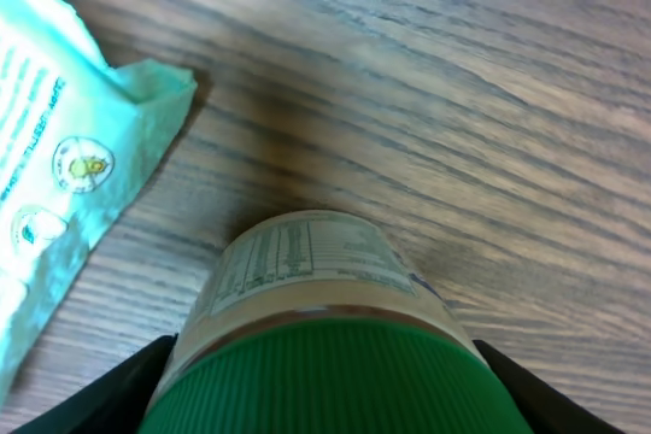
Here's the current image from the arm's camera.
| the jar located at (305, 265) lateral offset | Left by 0.4 cm. |
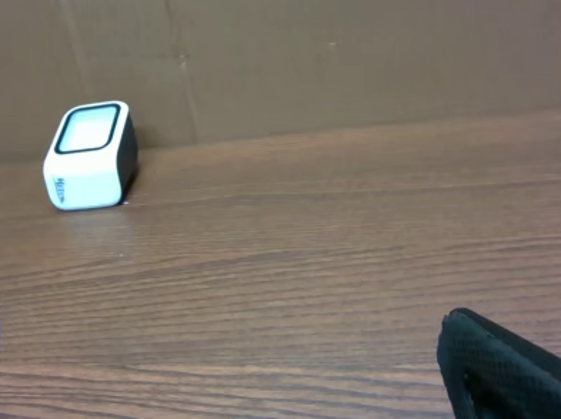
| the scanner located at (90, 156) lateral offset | Left by 14.7 cm. |
